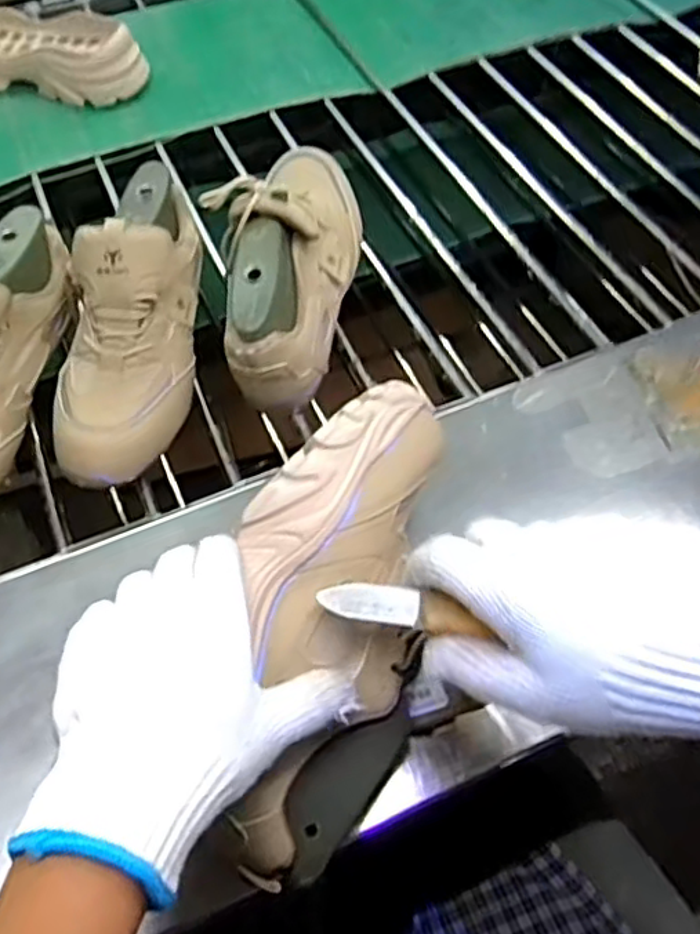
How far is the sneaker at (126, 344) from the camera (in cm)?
62.4
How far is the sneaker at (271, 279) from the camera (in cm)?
67.5
